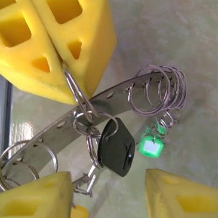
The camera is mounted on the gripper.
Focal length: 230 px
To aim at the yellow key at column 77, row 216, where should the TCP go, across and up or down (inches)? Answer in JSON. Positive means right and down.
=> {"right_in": -1.1, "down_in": 5.2}
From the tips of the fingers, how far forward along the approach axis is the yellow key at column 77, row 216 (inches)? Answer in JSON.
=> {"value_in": 3.2}
